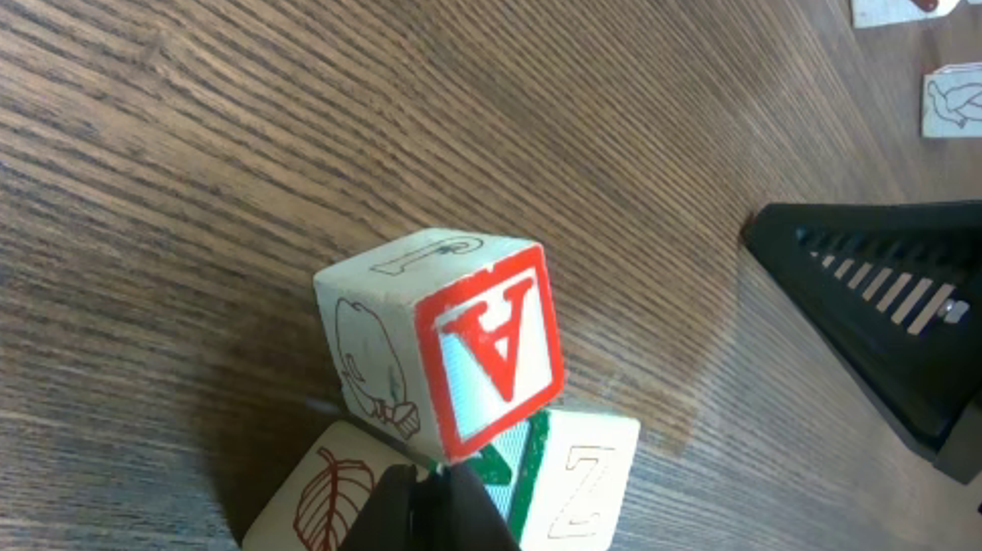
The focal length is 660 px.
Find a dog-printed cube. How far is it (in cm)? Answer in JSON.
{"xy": [970, 89], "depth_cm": 29.6}
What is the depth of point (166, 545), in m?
0.108
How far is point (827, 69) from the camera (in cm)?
24.2
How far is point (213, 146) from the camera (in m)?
0.105
